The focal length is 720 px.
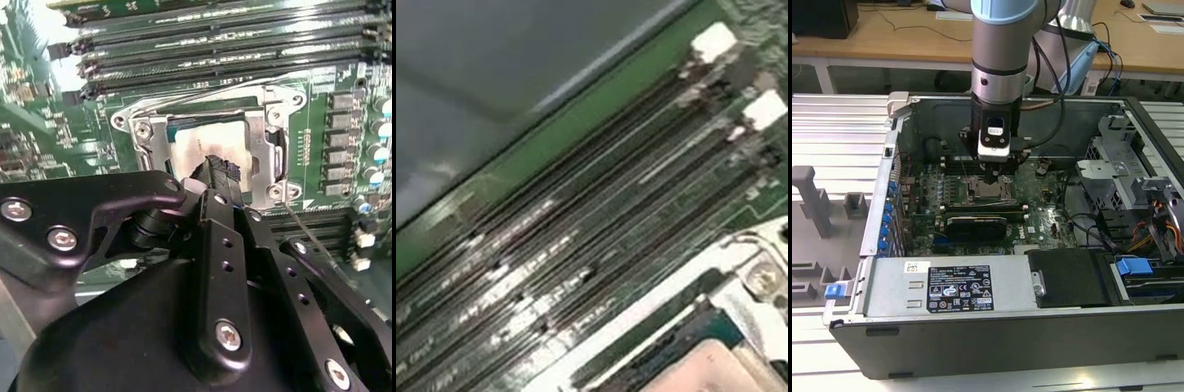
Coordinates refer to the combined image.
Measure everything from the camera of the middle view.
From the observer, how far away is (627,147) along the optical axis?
18.9 cm

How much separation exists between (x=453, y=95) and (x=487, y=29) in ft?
0.071

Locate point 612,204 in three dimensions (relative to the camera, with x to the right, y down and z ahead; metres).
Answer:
(0.006, 0.002, 0.190)

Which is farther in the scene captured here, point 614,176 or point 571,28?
point 614,176

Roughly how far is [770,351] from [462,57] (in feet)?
0.346

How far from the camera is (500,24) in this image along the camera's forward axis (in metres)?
0.125

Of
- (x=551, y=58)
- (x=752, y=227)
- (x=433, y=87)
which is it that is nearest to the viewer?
(x=433, y=87)

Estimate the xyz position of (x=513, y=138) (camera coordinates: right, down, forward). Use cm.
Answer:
(-2.0, -1.5, 19.5)

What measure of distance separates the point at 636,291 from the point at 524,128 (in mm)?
52

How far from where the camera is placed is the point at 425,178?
18.3 cm

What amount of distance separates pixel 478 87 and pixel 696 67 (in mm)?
59

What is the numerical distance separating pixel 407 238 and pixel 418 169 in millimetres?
33

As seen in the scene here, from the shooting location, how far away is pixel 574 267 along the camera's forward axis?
0.627 ft

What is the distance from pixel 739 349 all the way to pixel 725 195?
1.57 inches

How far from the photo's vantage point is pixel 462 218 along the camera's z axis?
19.6 centimetres

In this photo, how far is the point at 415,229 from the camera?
7.77 inches

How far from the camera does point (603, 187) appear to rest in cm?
19.0

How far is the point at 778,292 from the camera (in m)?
0.180

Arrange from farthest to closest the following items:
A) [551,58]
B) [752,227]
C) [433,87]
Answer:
[752,227] → [551,58] → [433,87]

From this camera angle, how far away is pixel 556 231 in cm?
19.2

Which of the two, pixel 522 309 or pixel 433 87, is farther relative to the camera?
pixel 522 309

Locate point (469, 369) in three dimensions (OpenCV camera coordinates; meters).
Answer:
(-0.032, 0.046, 0.196)
